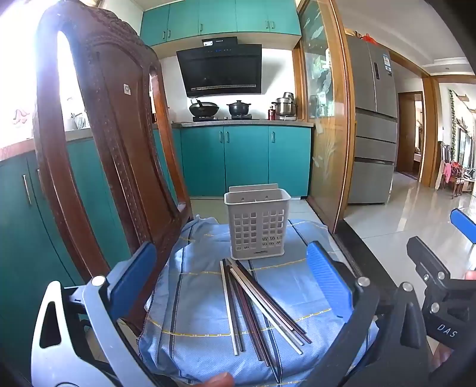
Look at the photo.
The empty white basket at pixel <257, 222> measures 13 cm across.
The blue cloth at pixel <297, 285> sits 32 cm from the camera.
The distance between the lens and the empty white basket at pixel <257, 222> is 39 cm.
